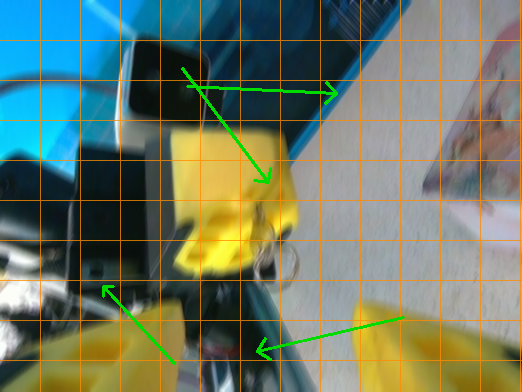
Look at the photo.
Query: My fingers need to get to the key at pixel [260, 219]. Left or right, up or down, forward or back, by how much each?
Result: left by 0.2 cm, then up by 1.7 cm, then forward by 2.9 cm
